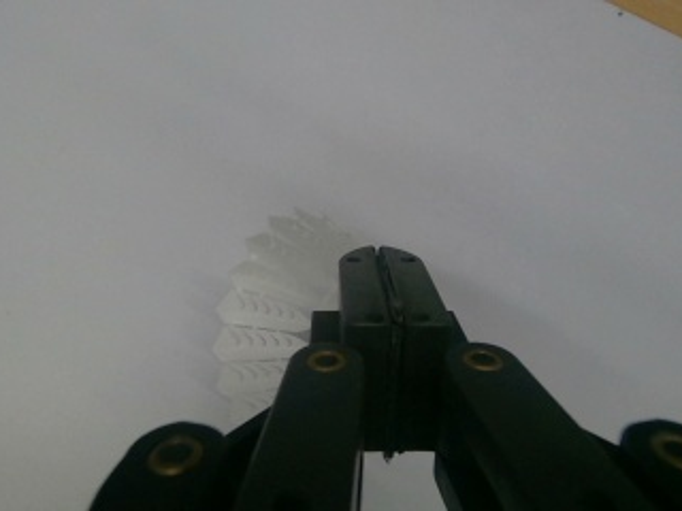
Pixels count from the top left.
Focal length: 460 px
[request] what is distance of the point at [388, 341] to the camera
[centimeters] No need to be exact. Leave out the unit.
[reply] 8
[request] Does the point at [39, 335] sit beyond the 8.4 cm mark from the camera? (Y/N)
[reply] Y
[request] Give me the direct distance from the point at [602, 154] to the point at [533, 273]. [centimeters] No need to be exact. Leave out the unit.
[reply] 7
